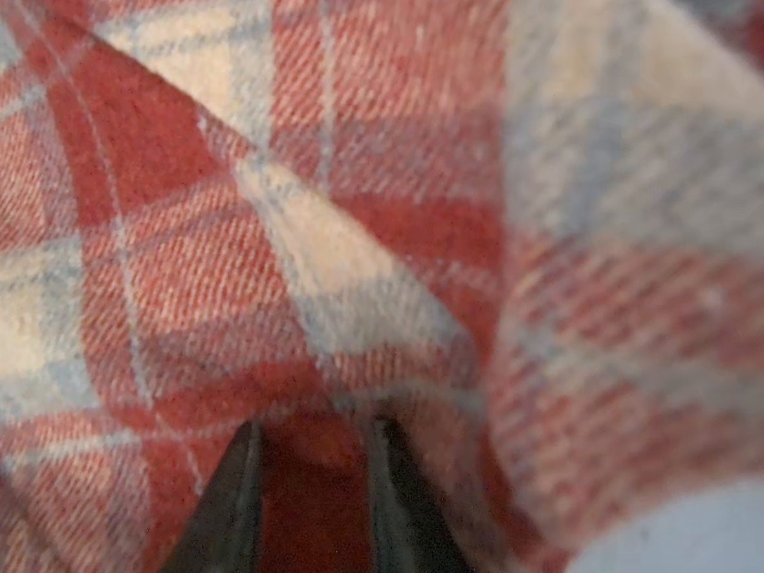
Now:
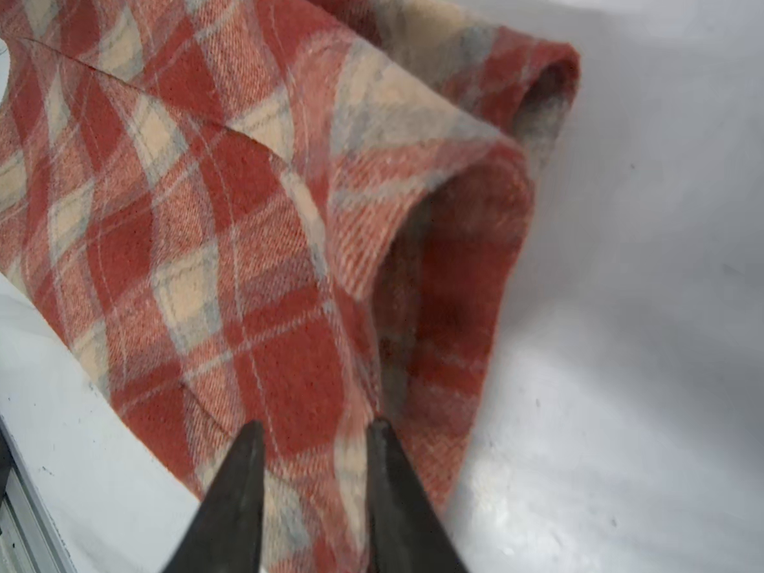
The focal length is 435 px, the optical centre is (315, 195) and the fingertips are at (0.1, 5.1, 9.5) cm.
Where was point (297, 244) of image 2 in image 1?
[268, 291]
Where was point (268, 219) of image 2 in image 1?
[193, 225]
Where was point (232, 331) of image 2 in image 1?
[130, 416]
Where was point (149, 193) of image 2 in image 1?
out of view
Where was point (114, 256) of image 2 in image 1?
out of view
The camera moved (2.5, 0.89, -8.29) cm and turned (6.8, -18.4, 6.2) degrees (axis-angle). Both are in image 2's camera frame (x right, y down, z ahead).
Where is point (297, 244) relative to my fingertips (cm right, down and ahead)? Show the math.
Same point in image 1: (268, 291)
Lens distortion: small
With the camera's turn undone = (268, 291) rotated by (-6.8, 18.4, -6.2) degrees = (424, 347)
Disparity in x = 424 − 297 = 127 px
Pixels from centre = 424 − 315 = 109 px
Depth = (focal length × move right − pixels from centre × move ahead) ÷ disparity = (435 × 2.5 − 109 × (-8.29)) ÷ 127 = (1087.5 − (-903.61)) ÷ 127 = 1991.11 ÷ 127 = 15.7 cm
Right of the camera = (x − centre x) × depth ÷ focal length = (297 − 315) × 15.7 ÷ 435 = -0.6 cm
Down from the camera = (y − centre y) × depth ÷ focal length = (244 − 195) × 15.7 ÷ 435 = 1.8 cm
Offset = (right, down, depth) − fingertips = (-0.6, 1.8, 15.7) − (0.1, 5.1, 9.5) = (-0.7, -3.3, 6.2) cm
If I closed now, would that point be between the fingertips? no
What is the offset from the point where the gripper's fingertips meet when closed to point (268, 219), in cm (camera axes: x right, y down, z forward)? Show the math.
Same point in image 1: (193, 225)
Lens distortion: small
With the camera's turn undone = (193, 225) rotated by (-6.8, 18.4, -6.2) degrees = (342, 281)
Disparity in x = 342 − 268 = 74 px
Pixels from centre = 342 − 315 = 27 px
Depth = (focal length × move right − pixels from centre × move ahead) ÷ disparity = (435 × 2.5 − 27 × (-8.29)) ÷ 74 = (1087.5 − (-223.83)) ÷ 74 = 1311.33 ÷ 74 = 17.7 cm
Right of the camera = (x − centre x) × depth ÷ focal length = (268 − 315) × 17.7 ÷ 435 = -1.9 cm
Down from the camera = (y − centre y) × depth ÷ focal length = (219 − 195) × 17.7 ÷ 435 = 1.0 cm
Offset = (right, down, depth) − fingertips = (-1.9, 1.0, 17.7) − (0.1, 5.1, 9.5) = (-2.0, -4.1, 8.2) cm
If I closed now, would that point be between the fingertips? no
